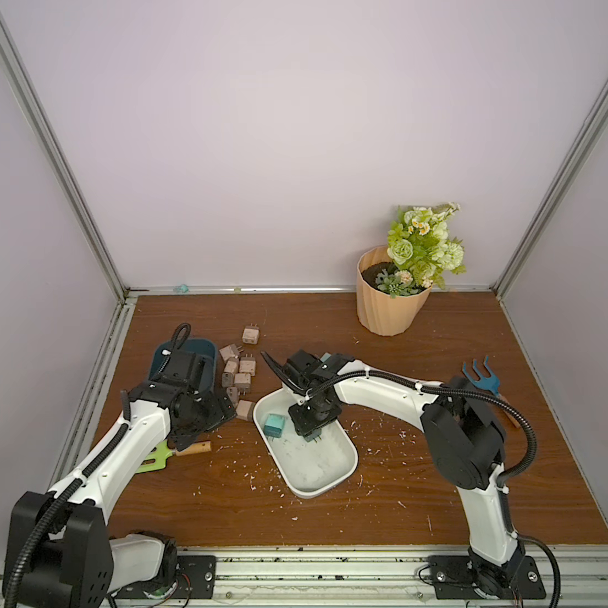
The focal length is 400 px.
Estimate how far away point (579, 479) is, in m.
0.875
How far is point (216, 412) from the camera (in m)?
0.770
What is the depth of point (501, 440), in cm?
55.6
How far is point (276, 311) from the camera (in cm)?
118.2
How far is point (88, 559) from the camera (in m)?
0.408
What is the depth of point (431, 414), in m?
0.522
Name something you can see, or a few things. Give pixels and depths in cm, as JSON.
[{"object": "green artificial flower plant", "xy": [421, 252], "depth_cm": 93.4}, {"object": "peach ribbed flower pot", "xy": [380, 312], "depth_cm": 103.4}, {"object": "brown plug far single", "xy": [250, 333], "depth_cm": 110.8}]
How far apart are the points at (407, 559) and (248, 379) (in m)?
0.518
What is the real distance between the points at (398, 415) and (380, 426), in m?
0.369
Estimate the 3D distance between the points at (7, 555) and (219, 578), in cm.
45.7
